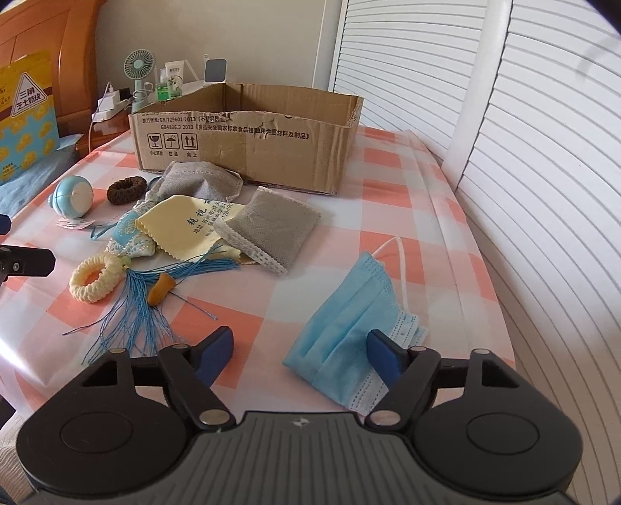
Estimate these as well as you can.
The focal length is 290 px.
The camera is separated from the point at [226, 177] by 27.6 cm.
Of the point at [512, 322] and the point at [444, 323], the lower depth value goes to the point at [444, 323].
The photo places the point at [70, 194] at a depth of 21.3 cm.
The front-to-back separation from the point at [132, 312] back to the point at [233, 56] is 66.2 cm.
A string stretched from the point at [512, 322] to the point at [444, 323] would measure 23.1 cm.
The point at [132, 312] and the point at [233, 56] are 104.2 cm apart.
